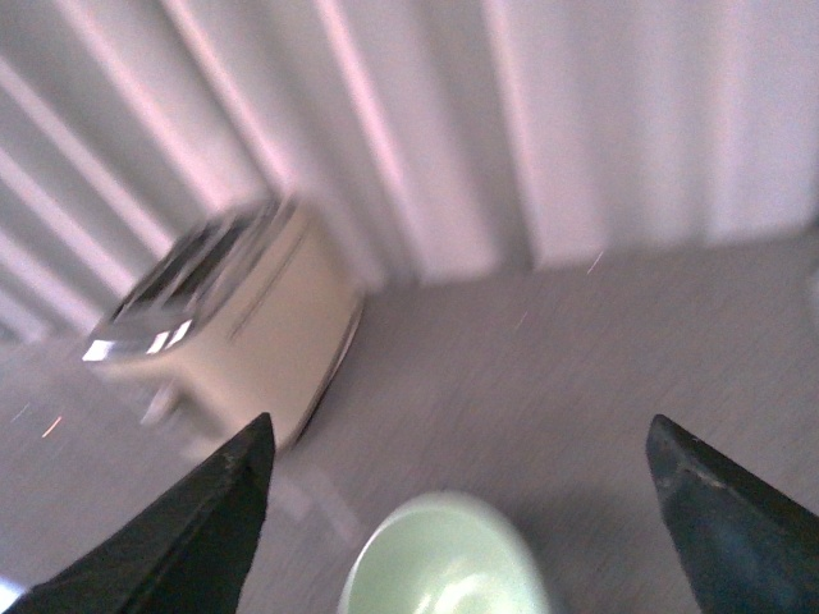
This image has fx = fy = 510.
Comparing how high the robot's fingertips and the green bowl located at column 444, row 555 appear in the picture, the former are higher.
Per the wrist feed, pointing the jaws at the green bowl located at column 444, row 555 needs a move down.
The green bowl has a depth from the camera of 33.9 cm.
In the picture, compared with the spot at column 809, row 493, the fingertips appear higher.
